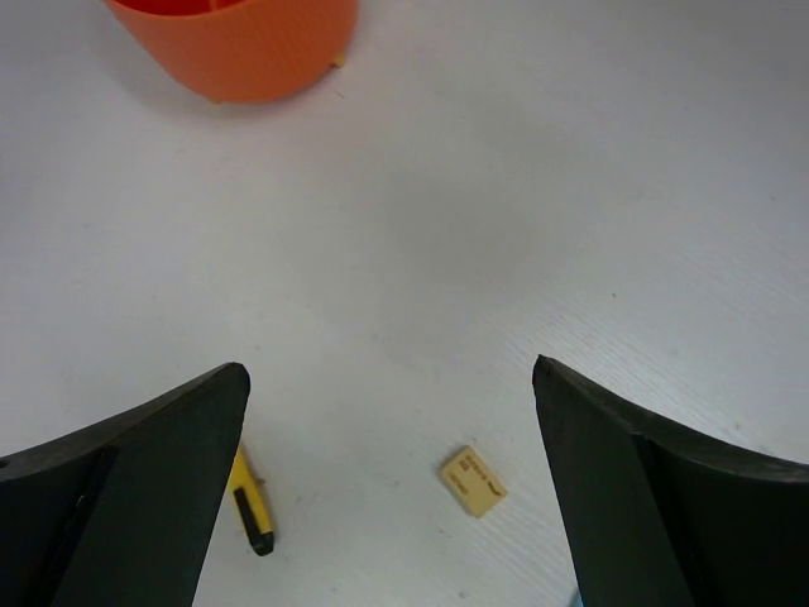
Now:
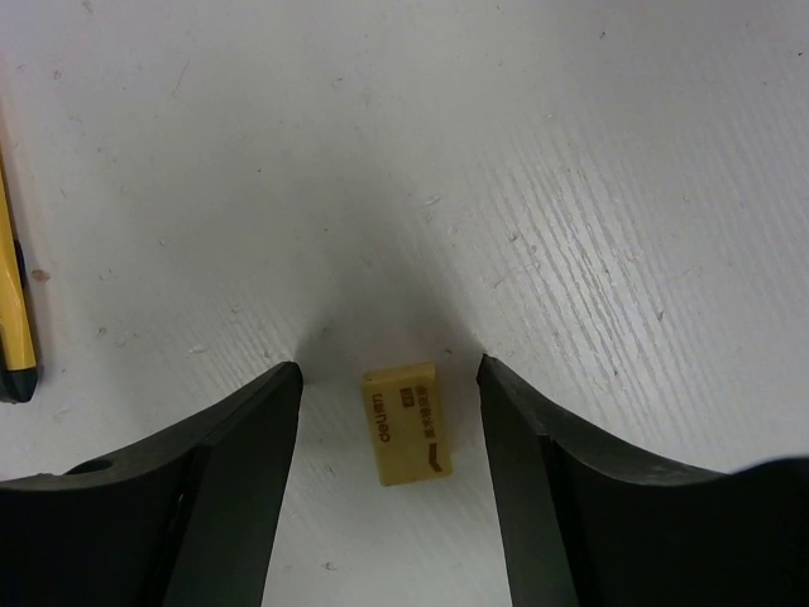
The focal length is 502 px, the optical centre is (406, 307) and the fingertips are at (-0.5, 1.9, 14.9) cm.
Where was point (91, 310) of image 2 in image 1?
[291, 490]
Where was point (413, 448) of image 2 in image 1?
[481, 491]
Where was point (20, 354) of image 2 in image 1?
[265, 523]
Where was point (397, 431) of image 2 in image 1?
[468, 485]
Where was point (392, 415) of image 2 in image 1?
[461, 478]
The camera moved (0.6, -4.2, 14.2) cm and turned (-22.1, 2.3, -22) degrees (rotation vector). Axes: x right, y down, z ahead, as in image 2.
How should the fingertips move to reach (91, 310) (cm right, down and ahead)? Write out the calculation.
In image 1: (291, 490)
Lens distortion: small
Corrected for the turn = (291, 490) rotated by (22.1, -2.3, 22) degrees = (253, 237)
Shift in x = 253 − 91 = 162 px
Pixels from centre = 253 − 406 = -153 px
Depth = (focal length × move right − pixels from centre × move ahead) / shift = (502 × 0.6 − (-153) × 14.2) / 162 = (301.2 − (-2172.6)) / 162 = 2473.8 / 162 = 15.3 cm
Right of the camera ≈ -9.8 cm
Down from the camera ≈ 0.1 cm
Offset = (right, down, depth) − fingertips = (-9.8, 0.1, 15.3) − (-0.5, 1.9, 14.9) = (-9.3, -1.8, 0.4) cm
Between the fingers? no
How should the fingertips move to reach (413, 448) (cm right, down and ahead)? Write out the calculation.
In image 1: (481, 491)
Lens distortion: small
Corrected for the turn = (481, 491) rotated by (22.1, -2.3, 22) degrees = (423, 304)
Shift in y = 304 − 448 = -144 px
Pixels from centre = 304 − 307 = -3 px
Depth = (focal length × move down − pixels from centre × move ahead) / shift = (502 × (-4.2) − (-3) × 14.2) / (-144) = (-2108.4 − (-42.6)) / (-144) = -2065.8 / (-144) = 14.3 cm
Right of the camera = (x − centre x) × depth / focal length = (413 − 406) × 14.3 / 502 = 0.2 cm
Down from the camera = (y − centre y) × depth / focal length = (448 − 307) × 14.3 / 502 = 4.0 cm
Offset = (right, down, depth) − fingertips = (0.2, 4.0, 14.3) − (-0.5, 1.9, 14.9) = (0.7, 2.1, -0.6) cm
Between the fingers? yes
